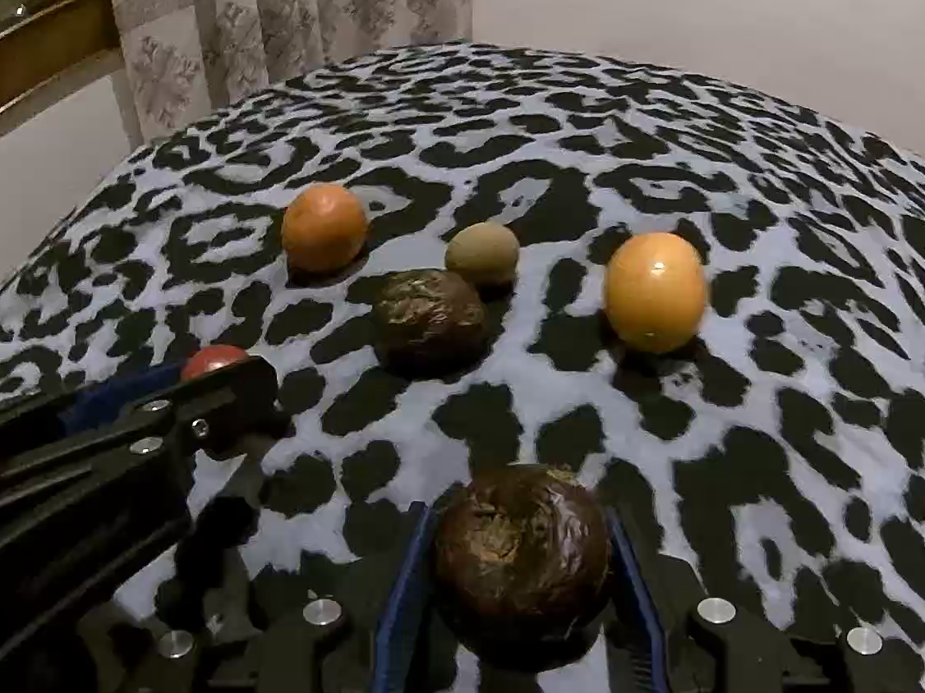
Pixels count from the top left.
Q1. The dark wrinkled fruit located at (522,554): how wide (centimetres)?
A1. 3.7 cm

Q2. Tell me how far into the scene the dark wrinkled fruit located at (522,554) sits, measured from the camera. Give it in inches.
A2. 3.9 in

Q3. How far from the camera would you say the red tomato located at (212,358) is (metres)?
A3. 0.138 m

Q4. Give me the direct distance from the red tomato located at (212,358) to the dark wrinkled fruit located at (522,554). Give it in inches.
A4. 4.4 in

